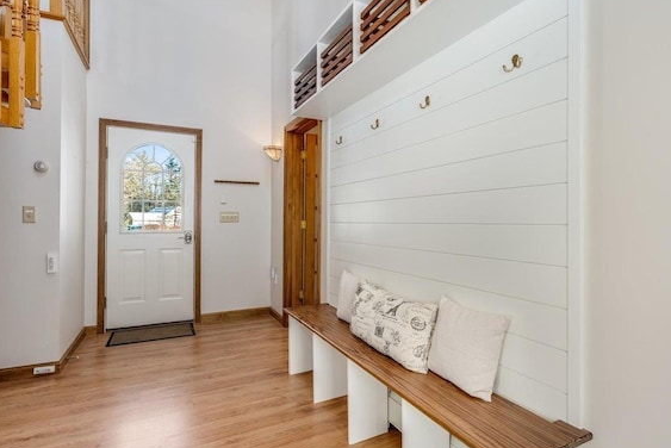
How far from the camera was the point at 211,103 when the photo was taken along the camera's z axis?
4.12 metres

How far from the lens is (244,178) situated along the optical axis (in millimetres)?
4272

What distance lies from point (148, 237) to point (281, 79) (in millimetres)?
2313

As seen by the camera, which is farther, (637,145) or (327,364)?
(327,364)

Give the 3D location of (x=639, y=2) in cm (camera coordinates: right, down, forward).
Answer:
(87, -63, 101)

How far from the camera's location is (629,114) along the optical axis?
103 cm

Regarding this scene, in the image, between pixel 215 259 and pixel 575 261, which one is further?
pixel 215 259

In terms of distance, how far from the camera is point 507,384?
1.39 m

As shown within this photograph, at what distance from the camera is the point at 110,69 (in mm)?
3685

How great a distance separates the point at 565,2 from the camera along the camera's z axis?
1188 mm

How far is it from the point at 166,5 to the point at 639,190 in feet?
15.2

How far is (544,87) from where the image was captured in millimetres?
1256

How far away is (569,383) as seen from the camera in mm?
1182

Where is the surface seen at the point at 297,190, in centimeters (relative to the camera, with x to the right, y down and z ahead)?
(-42, -37, 385)

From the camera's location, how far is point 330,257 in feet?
9.58

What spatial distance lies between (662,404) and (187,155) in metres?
4.16

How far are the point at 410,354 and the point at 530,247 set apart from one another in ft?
2.40

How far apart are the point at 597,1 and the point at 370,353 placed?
67.0 inches

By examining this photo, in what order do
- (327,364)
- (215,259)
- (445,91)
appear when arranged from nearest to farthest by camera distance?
(445,91) < (327,364) < (215,259)

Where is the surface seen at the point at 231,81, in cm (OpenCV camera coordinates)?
(-124, -170, 422)

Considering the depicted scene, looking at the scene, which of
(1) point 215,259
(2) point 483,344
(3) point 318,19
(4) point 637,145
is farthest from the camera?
(1) point 215,259

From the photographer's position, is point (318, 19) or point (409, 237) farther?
point (318, 19)

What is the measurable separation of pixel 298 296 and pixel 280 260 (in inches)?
18.5
